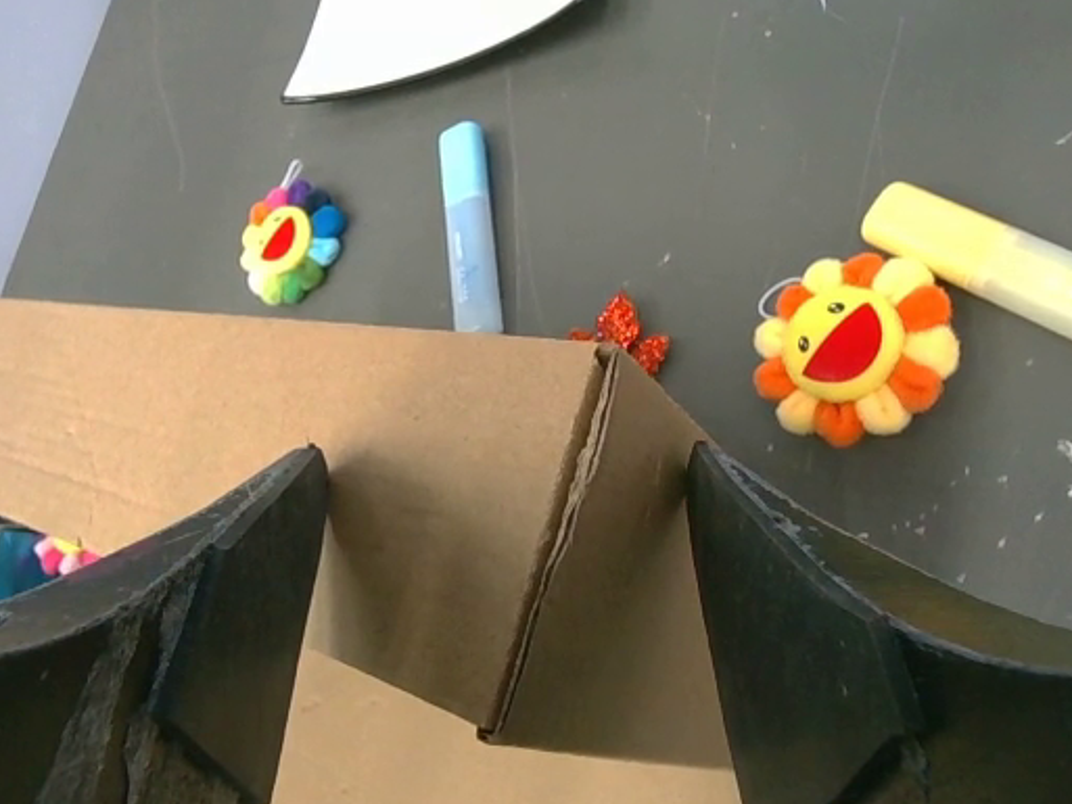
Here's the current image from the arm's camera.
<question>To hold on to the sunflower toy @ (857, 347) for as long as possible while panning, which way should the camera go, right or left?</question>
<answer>Right.</answer>
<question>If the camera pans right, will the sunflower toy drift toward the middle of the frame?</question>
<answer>Yes.</answer>
